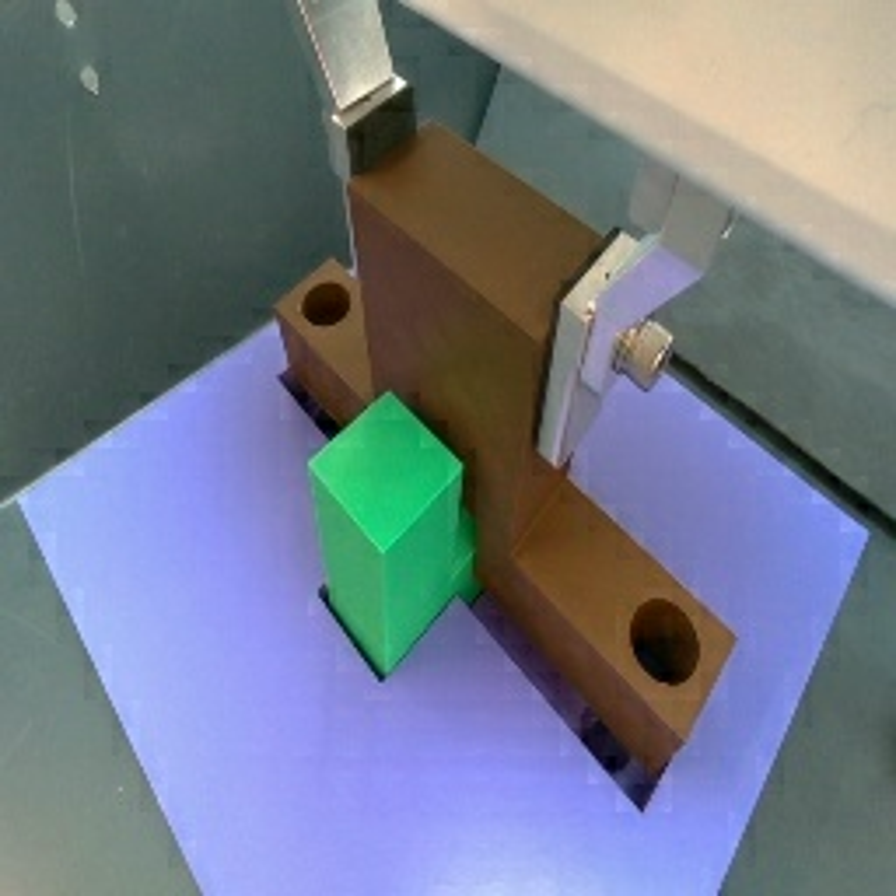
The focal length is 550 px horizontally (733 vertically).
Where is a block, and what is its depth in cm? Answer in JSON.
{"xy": [386, 491], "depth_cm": 14.1}
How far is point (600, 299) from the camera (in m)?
0.10
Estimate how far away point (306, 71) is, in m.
0.30
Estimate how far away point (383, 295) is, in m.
0.15
